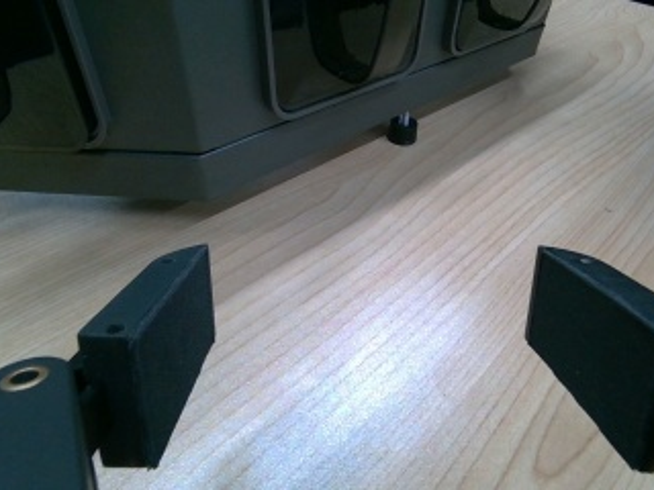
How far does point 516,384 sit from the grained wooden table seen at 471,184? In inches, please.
Roughly 4.2 inches in a straight line.

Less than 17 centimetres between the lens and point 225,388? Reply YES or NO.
YES

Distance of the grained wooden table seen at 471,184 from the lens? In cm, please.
It's 21.3 centimetres away.

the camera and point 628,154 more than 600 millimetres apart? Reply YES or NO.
NO

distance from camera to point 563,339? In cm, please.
8.8 centimetres.

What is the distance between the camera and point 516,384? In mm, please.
137 millimetres, roughly.

